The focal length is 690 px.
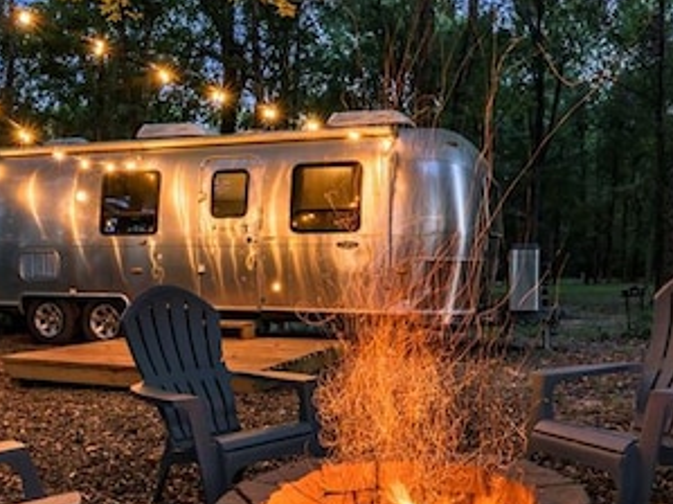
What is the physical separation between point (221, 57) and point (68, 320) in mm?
8805

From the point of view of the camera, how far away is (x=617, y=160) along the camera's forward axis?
26.4 metres

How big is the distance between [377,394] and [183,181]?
5.90 meters

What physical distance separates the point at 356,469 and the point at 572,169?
84.6ft

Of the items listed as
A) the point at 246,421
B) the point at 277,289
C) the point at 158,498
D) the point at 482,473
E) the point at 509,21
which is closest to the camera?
the point at 482,473

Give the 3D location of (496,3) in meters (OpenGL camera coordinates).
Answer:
(3.46, 5.37, -15.50)

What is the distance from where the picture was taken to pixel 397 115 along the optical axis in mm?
7572

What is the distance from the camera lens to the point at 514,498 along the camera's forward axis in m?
2.38

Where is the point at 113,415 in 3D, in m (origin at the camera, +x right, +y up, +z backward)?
(-1.68, -1.23, -5.08)

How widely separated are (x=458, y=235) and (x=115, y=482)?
15.6 feet

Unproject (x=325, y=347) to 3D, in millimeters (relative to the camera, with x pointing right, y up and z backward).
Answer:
(-111, -915, -6479)

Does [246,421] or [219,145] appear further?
[219,145]

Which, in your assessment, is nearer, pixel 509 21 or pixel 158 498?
pixel 158 498

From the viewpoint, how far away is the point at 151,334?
341 cm

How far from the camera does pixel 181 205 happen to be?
26.7ft

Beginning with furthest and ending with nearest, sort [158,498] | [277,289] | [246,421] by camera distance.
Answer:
[277,289] → [246,421] → [158,498]

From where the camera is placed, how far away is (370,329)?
3.06 metres

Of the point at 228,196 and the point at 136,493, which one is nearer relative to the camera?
the point at 136,493

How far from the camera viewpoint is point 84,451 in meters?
4.18

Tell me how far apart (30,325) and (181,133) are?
3103 millimetres

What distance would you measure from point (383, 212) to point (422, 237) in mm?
482

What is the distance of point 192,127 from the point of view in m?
8.77

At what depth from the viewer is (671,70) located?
1935 centimetres
